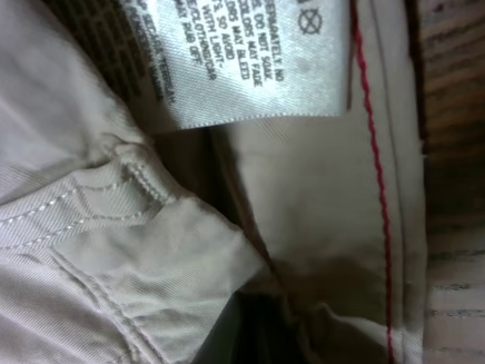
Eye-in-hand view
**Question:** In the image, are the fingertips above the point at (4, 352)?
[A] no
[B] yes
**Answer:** B

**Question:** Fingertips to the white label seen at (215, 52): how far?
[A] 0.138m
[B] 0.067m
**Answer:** B

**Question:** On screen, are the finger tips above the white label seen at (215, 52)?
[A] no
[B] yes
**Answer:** A

